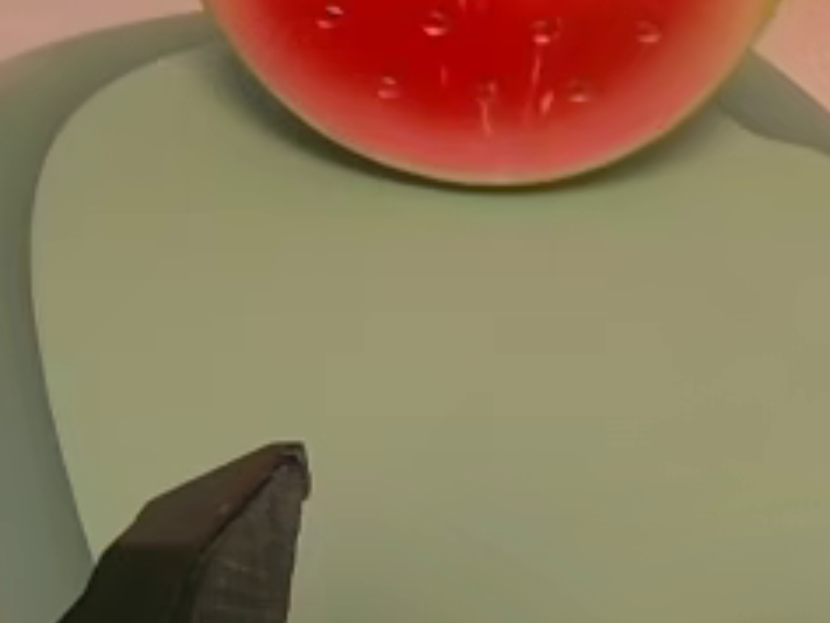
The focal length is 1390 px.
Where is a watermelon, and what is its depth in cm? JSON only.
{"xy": [485, 40], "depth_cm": 29.8}
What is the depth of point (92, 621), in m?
0.095
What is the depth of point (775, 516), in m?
0.252
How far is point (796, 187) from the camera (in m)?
0.329
